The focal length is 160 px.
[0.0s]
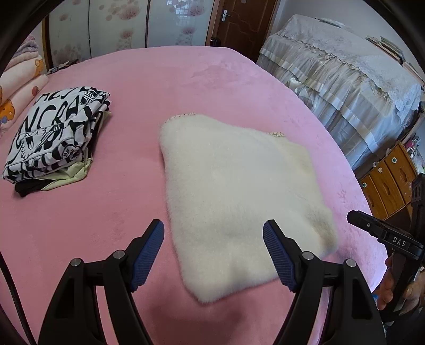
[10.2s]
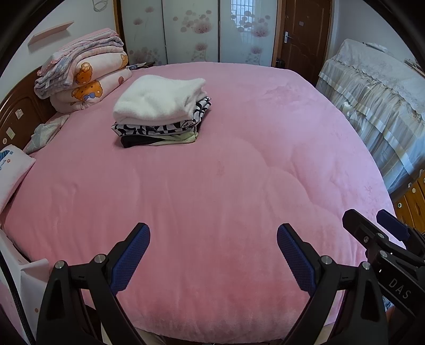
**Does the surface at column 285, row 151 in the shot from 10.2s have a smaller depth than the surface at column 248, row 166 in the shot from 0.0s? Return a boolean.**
False

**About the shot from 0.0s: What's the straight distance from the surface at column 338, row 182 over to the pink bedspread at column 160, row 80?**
69.7 centimetres

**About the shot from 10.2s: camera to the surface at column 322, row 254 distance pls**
27.0 centimetres

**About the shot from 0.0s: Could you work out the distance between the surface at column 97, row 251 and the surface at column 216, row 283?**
19.1 centimetres

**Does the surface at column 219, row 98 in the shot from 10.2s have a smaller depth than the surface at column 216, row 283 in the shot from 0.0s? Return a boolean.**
False

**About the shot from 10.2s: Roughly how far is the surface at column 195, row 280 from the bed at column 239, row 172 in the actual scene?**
27.4 centimetres

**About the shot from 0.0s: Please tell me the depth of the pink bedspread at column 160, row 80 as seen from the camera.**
52.1 centimetres

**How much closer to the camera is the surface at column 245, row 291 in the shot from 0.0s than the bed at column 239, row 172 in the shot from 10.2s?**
21.2 centimetres

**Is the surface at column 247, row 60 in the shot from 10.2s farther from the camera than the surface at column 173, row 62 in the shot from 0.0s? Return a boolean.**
True

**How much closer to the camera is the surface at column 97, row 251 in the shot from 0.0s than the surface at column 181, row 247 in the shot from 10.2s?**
11.0 centimetres

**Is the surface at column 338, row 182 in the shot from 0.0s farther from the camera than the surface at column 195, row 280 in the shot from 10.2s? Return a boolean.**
True

